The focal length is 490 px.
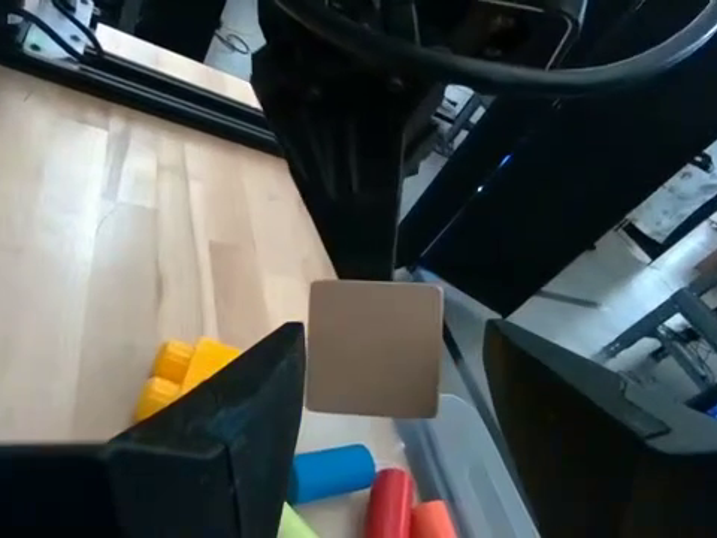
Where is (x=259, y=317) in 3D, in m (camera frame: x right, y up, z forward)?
(-0.084, -0.041, 0.409)

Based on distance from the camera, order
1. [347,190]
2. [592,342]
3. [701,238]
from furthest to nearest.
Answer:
1. [701,238]
2. [592,342]
3. [347,190]

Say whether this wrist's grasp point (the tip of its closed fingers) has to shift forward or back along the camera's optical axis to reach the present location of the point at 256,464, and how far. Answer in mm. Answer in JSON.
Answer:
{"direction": "back", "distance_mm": 39}

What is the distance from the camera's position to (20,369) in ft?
0.91

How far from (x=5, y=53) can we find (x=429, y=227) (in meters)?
1.75

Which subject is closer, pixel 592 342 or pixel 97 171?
pixel 97 171

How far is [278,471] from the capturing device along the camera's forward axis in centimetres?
8.4

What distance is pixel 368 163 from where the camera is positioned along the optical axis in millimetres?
149

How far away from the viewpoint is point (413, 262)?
217.2 cm

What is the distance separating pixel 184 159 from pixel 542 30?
429mm

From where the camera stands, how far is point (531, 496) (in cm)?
8.7

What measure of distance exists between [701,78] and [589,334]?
1595mm

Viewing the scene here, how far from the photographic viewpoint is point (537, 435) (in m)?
0.08

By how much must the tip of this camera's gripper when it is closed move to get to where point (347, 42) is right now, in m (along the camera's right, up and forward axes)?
(-0.010, 0.074, 0.010)

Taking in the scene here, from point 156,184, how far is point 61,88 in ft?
0.51

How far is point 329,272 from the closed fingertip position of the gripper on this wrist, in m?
0.40

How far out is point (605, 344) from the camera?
289.7 centimetres

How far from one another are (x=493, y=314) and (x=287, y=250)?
2.00 meters

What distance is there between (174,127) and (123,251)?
0.739 ft

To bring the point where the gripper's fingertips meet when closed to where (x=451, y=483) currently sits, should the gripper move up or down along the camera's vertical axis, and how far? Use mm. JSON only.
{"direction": "down", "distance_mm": 135}

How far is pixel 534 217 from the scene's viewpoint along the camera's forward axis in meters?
2.02

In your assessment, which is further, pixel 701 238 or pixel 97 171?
pixel 701 238

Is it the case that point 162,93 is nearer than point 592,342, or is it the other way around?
point 162,93

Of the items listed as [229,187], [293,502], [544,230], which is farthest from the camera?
[544,230]

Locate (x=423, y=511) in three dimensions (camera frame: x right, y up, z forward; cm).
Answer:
(4.3, -16.3, 32.5)

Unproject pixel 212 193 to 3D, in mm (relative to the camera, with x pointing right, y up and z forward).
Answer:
(-151, 78, 500)

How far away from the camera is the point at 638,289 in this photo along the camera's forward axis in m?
4.02
